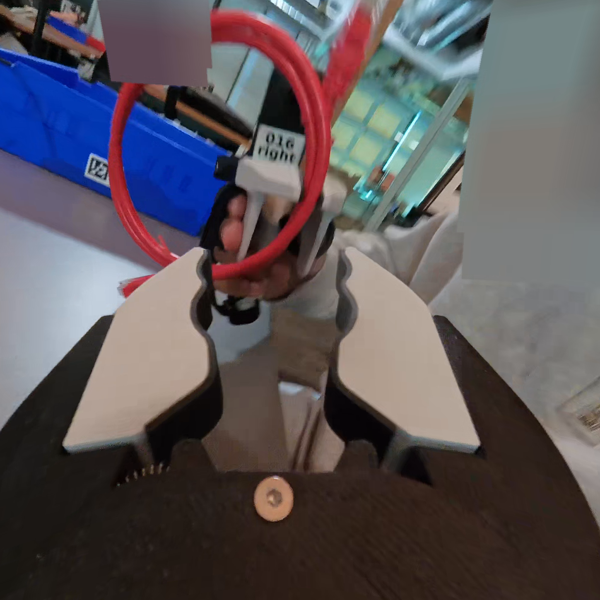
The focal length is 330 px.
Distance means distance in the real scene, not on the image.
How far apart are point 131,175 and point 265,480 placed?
0.436 metres

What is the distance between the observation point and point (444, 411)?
71 mm

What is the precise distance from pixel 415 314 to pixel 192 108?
1748 mm

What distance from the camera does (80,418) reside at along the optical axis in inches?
2.56

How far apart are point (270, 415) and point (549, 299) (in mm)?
216

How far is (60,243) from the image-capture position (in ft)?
0.909

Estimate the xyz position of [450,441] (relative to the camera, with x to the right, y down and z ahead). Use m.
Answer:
(0.027, 0.026, 0.066)

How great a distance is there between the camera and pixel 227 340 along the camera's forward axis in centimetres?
29.8

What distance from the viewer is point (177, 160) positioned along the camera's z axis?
0.386m

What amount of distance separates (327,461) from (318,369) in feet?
0.347

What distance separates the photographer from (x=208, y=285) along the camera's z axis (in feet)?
0.395

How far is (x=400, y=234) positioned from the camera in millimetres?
423

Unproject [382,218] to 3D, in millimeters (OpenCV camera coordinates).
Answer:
(983, -1005, 4038)

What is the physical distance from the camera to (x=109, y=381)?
72 mm

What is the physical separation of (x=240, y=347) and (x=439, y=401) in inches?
9.55

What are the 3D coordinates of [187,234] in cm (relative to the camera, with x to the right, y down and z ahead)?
(-15.5, -9.1, 44.3)

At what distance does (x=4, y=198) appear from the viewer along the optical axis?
286 mm

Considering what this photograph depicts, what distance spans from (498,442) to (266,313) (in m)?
0.328
